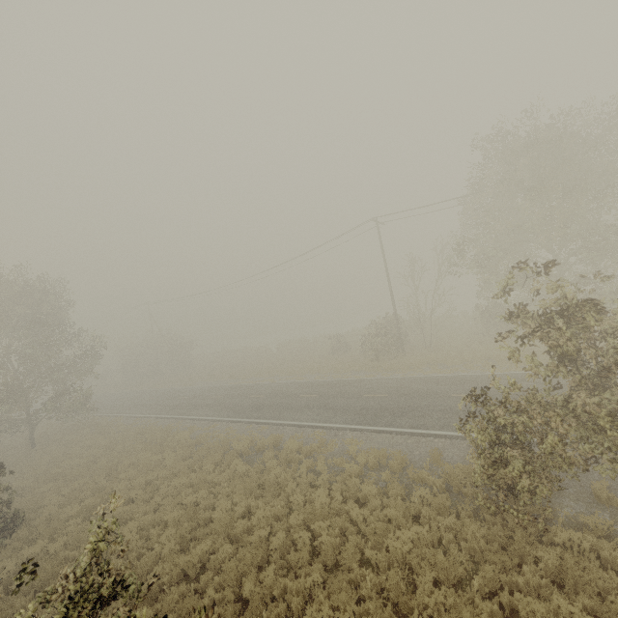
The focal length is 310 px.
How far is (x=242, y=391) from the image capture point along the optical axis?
26594mm

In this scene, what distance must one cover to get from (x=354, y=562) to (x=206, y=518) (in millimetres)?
5920

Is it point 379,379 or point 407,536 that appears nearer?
point 407,536

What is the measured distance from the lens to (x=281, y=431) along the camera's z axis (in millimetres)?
16938

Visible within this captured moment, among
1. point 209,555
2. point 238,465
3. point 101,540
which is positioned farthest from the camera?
point 238,465

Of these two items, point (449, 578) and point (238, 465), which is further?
point (238, 465)

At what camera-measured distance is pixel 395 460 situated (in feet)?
36.5

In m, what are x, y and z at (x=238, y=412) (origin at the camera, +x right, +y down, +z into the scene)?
(-4.80, 7.12, 21.20)

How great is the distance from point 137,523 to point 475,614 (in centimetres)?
1094

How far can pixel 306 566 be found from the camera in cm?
796

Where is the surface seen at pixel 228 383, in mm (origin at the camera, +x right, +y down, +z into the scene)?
(-8313, 7716, 31859)

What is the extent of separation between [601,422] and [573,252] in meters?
18.2

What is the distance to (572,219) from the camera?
1831 centimetres

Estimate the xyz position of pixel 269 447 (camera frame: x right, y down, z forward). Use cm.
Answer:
(-188, 666, 1484)

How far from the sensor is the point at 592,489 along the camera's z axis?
7.95m

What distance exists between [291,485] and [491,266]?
20.3 meters

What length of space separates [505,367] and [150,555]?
19405mm

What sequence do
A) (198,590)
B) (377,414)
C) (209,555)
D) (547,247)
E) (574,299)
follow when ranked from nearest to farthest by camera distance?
(574,299)
(198,590)
(209,555)
(377,414)
(547,247)

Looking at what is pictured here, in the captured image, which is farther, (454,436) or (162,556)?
(454,436)

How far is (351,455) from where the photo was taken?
1279cm

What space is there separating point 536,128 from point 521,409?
17544mm

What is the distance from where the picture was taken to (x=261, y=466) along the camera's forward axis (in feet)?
44.2

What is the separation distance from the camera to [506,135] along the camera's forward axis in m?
17.8
